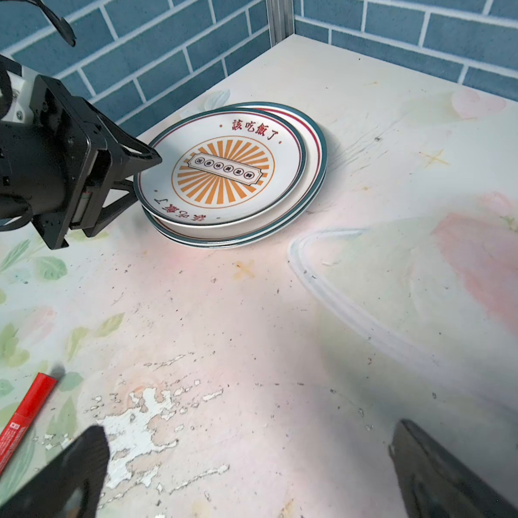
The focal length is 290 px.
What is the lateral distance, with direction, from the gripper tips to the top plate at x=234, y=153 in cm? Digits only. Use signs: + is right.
-0.9

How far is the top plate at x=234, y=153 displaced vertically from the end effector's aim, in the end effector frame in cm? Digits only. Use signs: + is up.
4.9

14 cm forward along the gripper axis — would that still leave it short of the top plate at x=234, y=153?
yes

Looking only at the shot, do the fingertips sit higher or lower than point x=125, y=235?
lower

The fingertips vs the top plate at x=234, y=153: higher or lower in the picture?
lower

